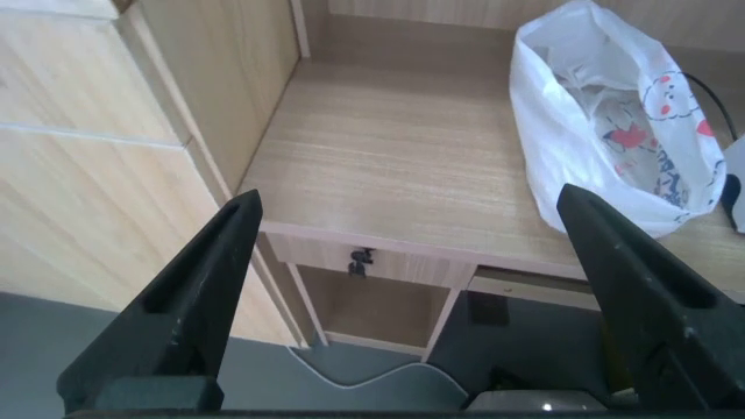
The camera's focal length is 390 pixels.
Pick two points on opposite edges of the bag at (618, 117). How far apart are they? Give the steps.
Real size ≈ 20.3 cm
Edges: (527, 162), (687, 84)
Size in pixels = √((687 − 527)² + (162 − 84)²) = 178 px
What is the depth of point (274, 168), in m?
0.495
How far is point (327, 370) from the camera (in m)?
1.013
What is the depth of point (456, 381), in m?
0.996
